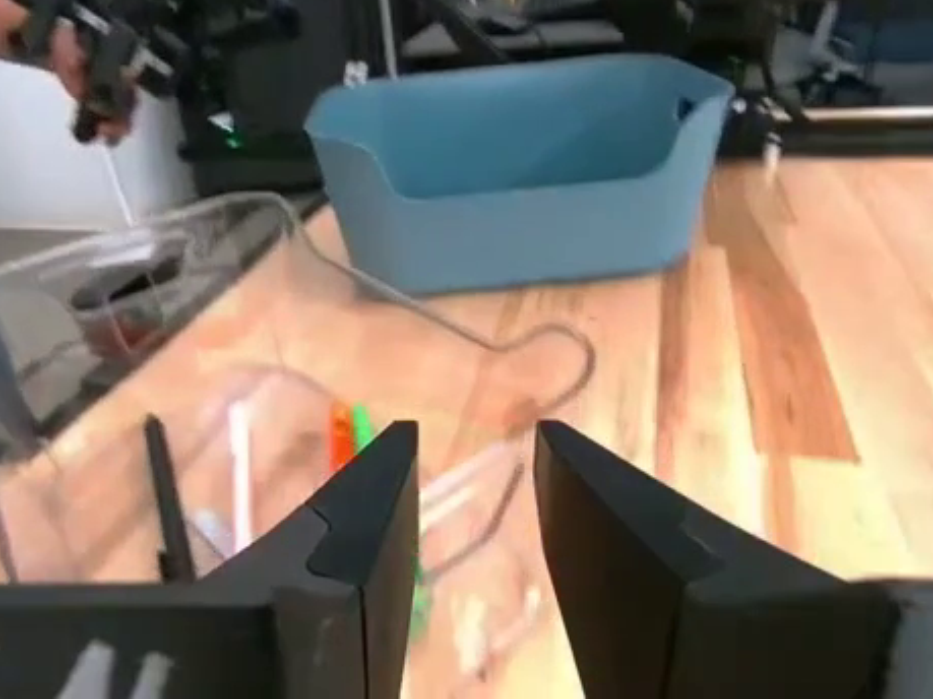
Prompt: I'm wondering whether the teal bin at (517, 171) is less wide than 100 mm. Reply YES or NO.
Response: NO

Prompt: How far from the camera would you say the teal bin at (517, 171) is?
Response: Somewhere near 0.569 m.

